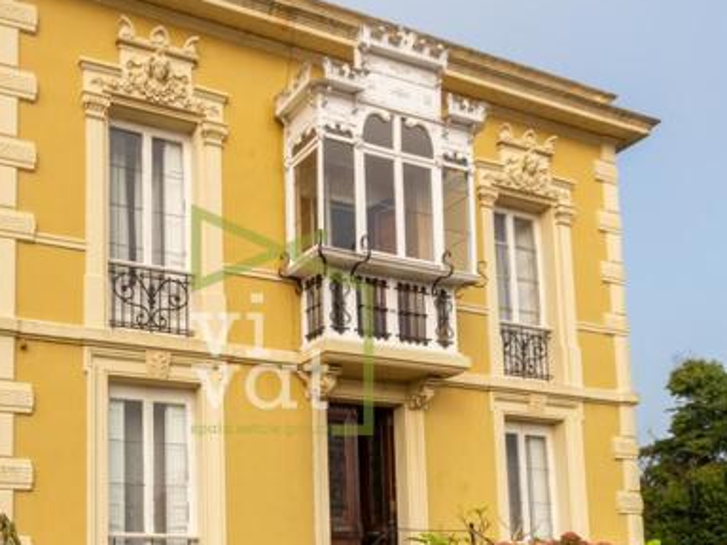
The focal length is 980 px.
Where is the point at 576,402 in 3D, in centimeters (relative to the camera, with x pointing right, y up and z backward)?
(258, -159, -1218)

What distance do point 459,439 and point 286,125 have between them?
12.9 ft

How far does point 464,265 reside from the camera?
36.6 ft

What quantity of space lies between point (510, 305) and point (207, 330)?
167 inches

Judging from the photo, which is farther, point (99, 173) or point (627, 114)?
point (627, 114)

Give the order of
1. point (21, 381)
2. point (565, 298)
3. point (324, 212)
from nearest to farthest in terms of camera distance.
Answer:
1. point (21, 381)
2. point (324, 212)
3. point (565, 298)

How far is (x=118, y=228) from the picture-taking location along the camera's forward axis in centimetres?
965

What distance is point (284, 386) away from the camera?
992cm

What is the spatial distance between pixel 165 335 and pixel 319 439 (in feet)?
6.33

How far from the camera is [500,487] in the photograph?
11211 millimetres

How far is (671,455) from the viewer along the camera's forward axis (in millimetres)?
29164

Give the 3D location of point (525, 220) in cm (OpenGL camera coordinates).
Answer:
(205, 66, -1278)

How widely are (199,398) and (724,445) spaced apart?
22.1 m

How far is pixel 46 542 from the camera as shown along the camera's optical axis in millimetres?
8252

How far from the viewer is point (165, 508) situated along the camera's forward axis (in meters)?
9.16

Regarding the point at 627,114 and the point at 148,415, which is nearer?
the point at 148,415

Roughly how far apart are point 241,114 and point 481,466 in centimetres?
471

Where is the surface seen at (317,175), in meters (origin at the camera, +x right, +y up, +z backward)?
(-0.48, 0.99, -10.05)

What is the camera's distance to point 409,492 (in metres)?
10.4

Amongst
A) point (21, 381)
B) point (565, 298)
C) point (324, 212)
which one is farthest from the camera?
point (565, 298)

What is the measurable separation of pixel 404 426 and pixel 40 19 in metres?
5.55

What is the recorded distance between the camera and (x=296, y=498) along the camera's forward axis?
9.73m

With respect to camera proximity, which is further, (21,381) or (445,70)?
(445,70)
